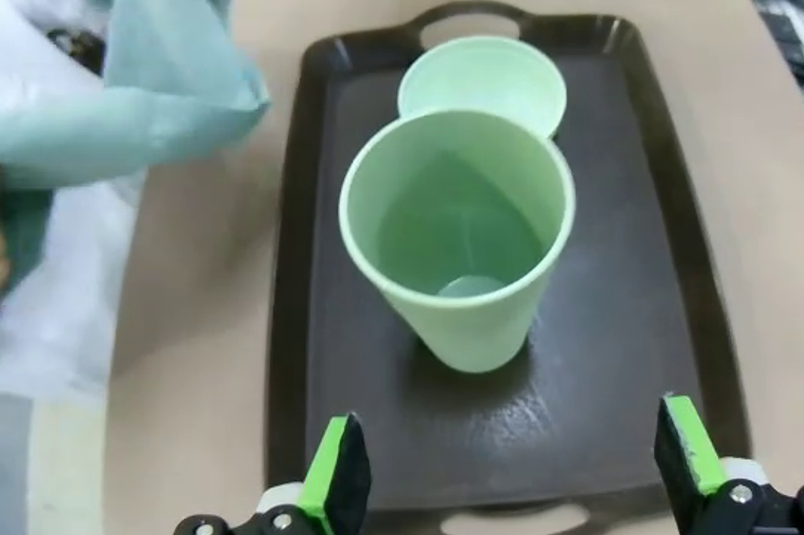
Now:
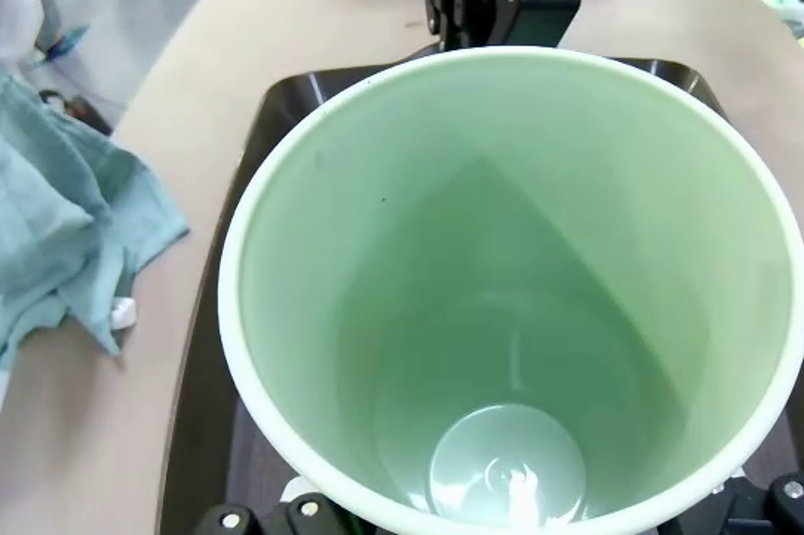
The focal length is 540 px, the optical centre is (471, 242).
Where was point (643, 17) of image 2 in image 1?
out of view
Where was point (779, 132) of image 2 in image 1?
[706, 68]
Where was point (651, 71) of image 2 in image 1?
[600, 24]
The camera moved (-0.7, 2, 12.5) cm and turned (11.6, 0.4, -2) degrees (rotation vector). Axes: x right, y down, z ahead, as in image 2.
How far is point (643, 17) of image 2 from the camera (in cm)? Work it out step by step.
Same point in image 1: out of view, so can't triangulate
Depth by eye ≈ 43.1 cm
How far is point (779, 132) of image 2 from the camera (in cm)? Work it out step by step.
Same point in image 1: (706, 68)
Lens distortion: too large to triangulate
Depth by eye ≈ 33.7 cm
